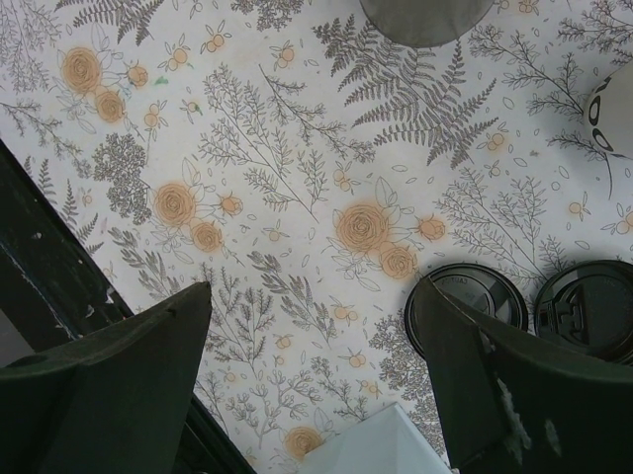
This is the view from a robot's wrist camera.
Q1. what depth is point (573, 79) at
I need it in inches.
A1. 10.9 inches

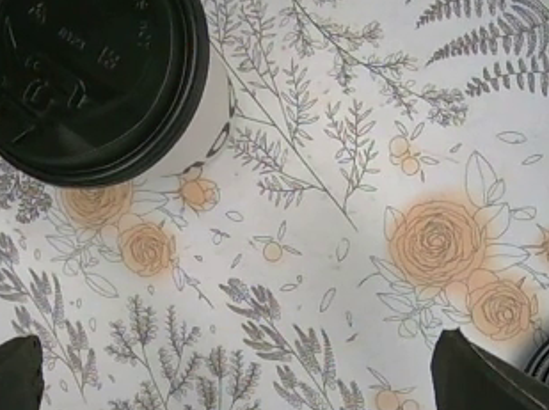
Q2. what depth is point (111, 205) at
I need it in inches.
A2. 14.0 inches

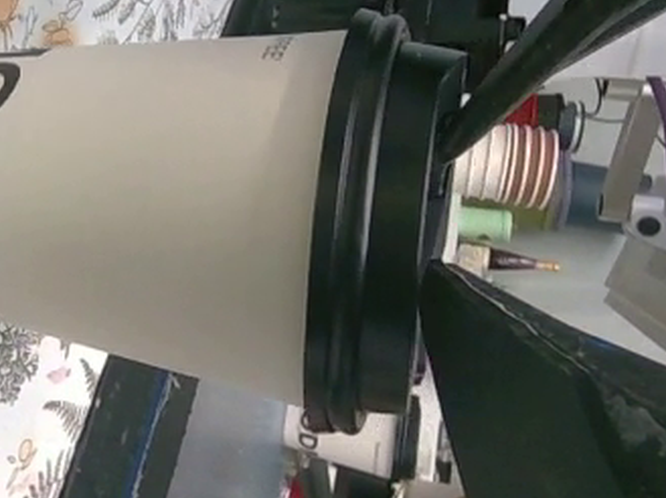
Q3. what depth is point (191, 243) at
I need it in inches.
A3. 5.7 inches

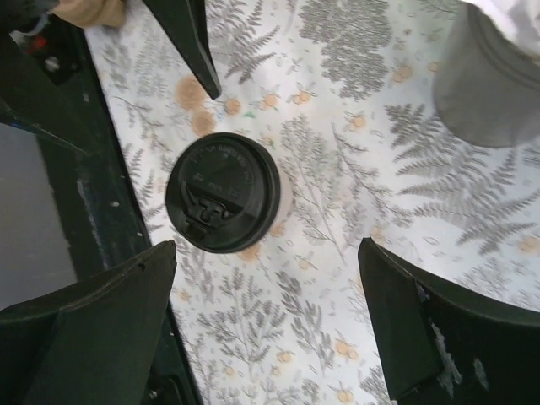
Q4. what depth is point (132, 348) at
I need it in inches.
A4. 4.1 inches

